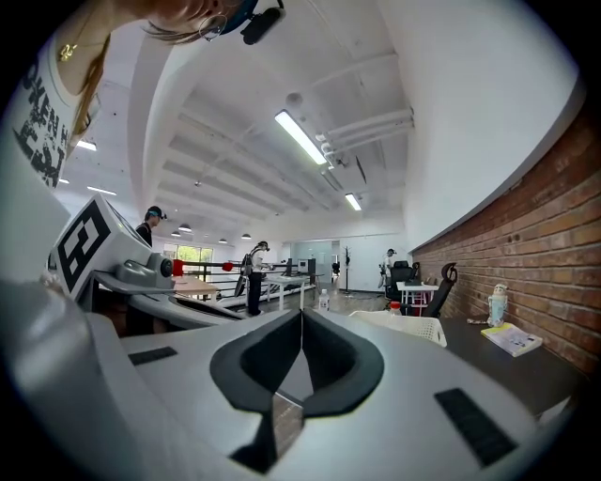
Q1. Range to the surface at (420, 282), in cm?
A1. About 179.8 cm

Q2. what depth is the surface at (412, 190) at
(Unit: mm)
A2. About 2319 mm

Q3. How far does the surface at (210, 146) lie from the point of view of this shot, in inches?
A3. About 102.2 in

